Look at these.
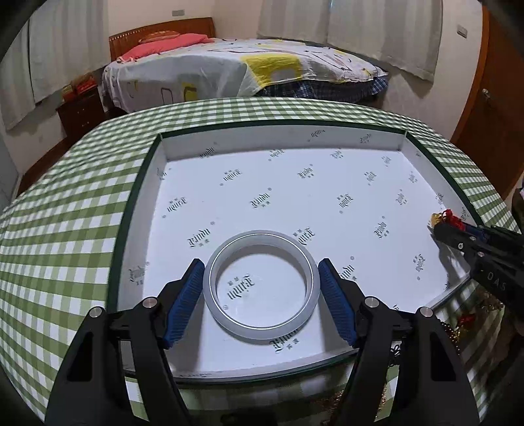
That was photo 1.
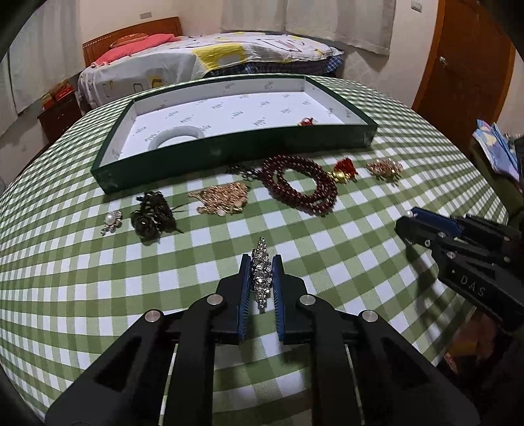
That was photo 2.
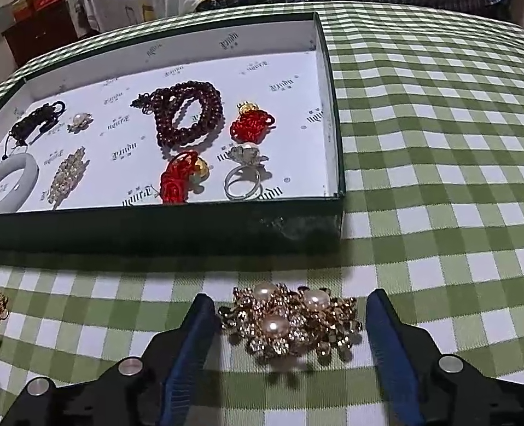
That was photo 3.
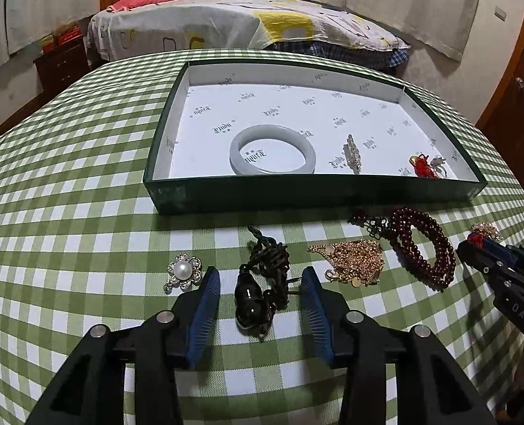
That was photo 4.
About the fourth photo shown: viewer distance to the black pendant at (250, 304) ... 4 inches
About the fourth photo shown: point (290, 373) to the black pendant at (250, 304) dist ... 2 inches
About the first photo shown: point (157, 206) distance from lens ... 6 inches
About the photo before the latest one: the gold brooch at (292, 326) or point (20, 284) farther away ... point (20, 284)
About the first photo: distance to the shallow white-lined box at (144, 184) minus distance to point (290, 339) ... 2 inches
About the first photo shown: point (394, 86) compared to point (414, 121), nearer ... point (414, 121)
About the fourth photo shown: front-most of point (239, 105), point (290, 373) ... point (290, 373)
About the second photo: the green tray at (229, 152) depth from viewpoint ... 7 inches
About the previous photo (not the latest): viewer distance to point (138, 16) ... 28 inches
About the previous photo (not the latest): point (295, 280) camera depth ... 5 inches
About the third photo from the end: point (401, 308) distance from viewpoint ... 4 inches
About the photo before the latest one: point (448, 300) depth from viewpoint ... 5 inches
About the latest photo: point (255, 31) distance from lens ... 16 inches
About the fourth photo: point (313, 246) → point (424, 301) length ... 4 inches
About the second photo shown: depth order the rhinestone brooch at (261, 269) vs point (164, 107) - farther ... point (164, 107)
